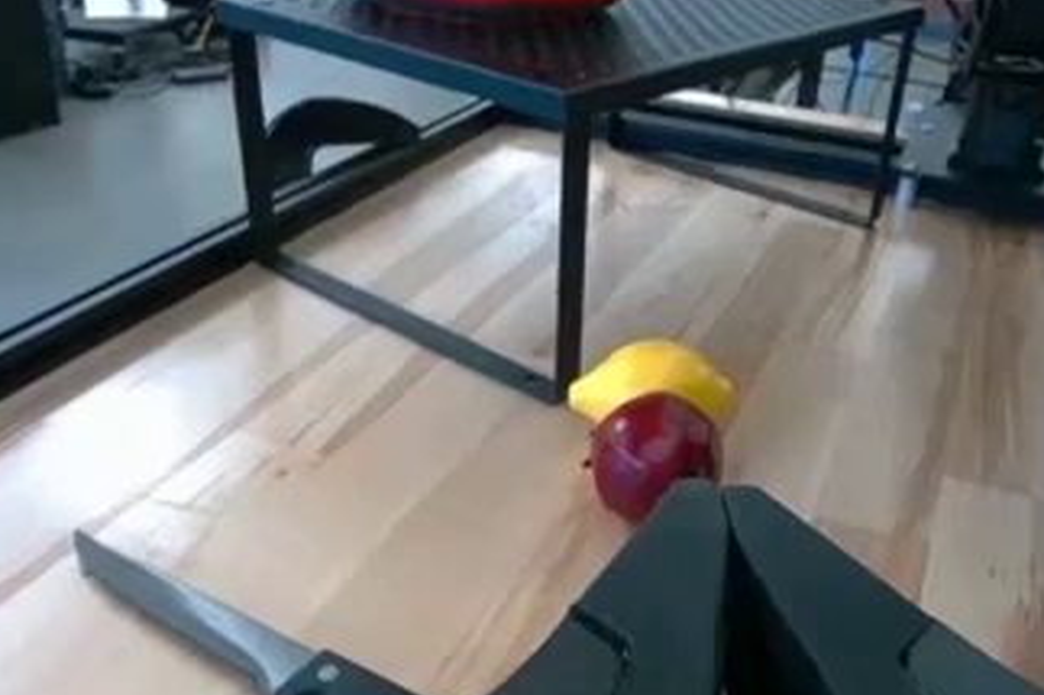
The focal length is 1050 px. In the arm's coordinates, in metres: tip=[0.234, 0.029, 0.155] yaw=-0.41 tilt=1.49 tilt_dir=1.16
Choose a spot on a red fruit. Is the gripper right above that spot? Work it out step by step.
Red fruit: at (657, 438)
Where the gripper would land: below the picture
Offset right in the picture: about 0.013 m
Offset up in the picture: about 0.234 m
Picture right, in the arm's axes = (cos(yaw), sin(yaw)) = (cos(-0.41), sin(-0.41)) = (0.917, -0.399)
Picture up, in the arm's axes = (-sin(yaw), cos(yaw)) = (0.399, 0.917)
Move = offset right * picture right + offset up * picture up = 0.013 * (0.917, -0.399) + 0.234 * (0.399, 0.917) = (0.105, 0.209) m
New position = tip + move = (0.234, 0.029) + (0.105, 0.209) = (0.339, 0.238) m
Distance to move = sqrt(0.105^2 + 0.209^2) = 0.234 m
Lined up (within 0.02 m)? 0.234 >= 0.02, so no
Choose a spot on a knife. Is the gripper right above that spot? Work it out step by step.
Knife: at (321, 683)
Where the gripper would land: below the picture
Offset right in the picture: about -0.081 m
Offset up in the picture: about 0.136 m
Picture right, in the arm's axes = (cos(yaw), sin(yaw)) = (cos(-0.41), sin(-0.41)) = (0.917, -0.399)
Picture up, in the arm's axes = (-sin(yaw), cos(yaw)) = (0.399, 0.917)
Move = offset right * picture right + offset up * picture up = -0.081 * (0.917, -0.399) + 0.136 * (0.399, 0.917) = (-0.020, 0.157) m
New position = tip + move = (0.234, 0.029) + (-0.020, 0.157) = (0.214, 0.186) m
Distance to move = sqrt((-0.020)^2 + 0.157^2) = 0.158 m
Lined up (within 0.02 m)? 0.158 >= 0.02, so no
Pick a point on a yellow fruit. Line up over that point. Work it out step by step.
Yellow fruit: at (657, 363)
Where the gripper would land: below the picture
Offset right in the picture: about 0.014 m
Offset up in the picture: about 0.289 m
Picture right, in the arm's axes = (cos(yaw), sin(yaw)) = (cos(-0.41), sin(-0.41)) = (0.917, -0.399)
Picture up, in the arm's axes = (-sin(yaw), cos(yaw)) = (0.399, 0.917)
Move = offset right * picture right + offset up * picture up = 0.014 * (0.917, -0.399) + 0.289 * (0.399, 0.917) = (0.128, 0.259) m
New position = tip + move = (0.234, 0.029) + (0.128, 0.259) = (0.362, 0.288) m
Distance to move = sqrt(0.128^2 + 0.259^2) = 0.289 m
Lined up already (within 0.02 m)? 0.289 >= 0.02, so no
